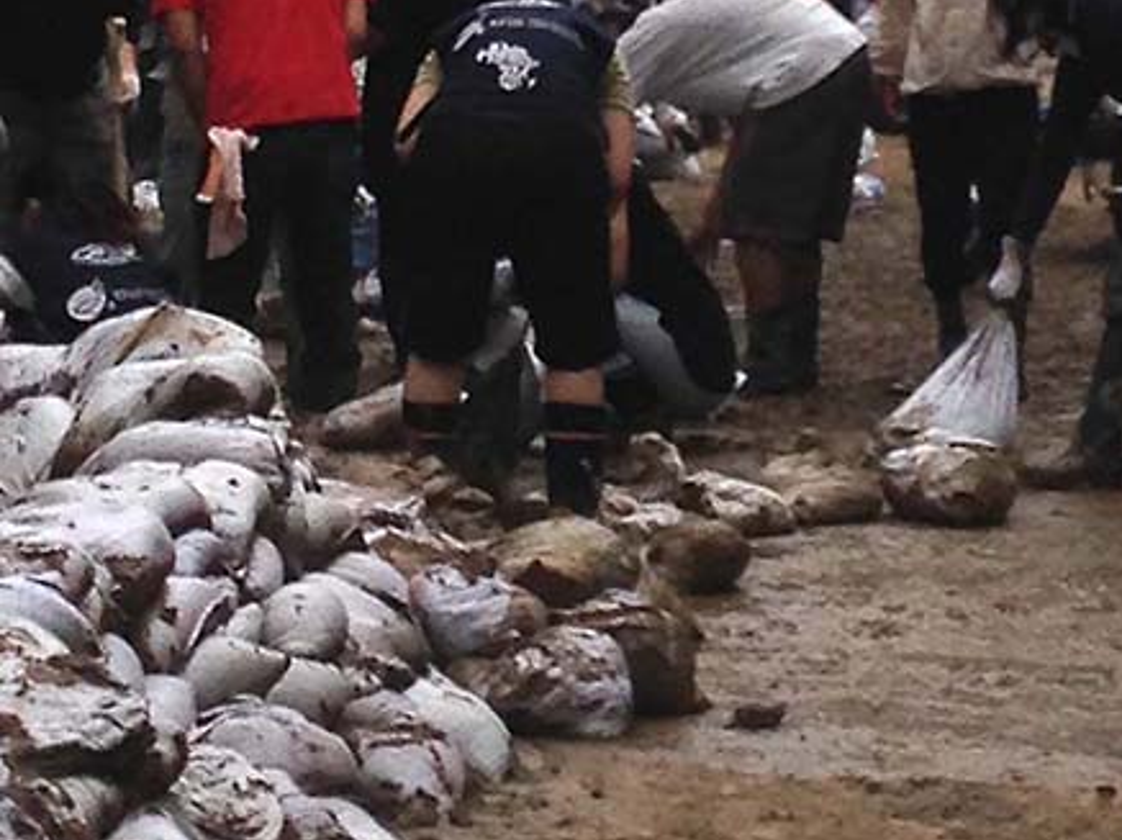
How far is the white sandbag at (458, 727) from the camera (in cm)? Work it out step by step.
Edges: (418, 678), (507, 773)
Actual size ≈ 25.1 cm
Apparent size = sqrt((507 - 418)^2 + (773 - 678)^2) = 130 px
Focal length ≈ 4220 px
Depth = focal length * actual size / apparent size = 4220 * 25.1 / 130 = 814.8 cm
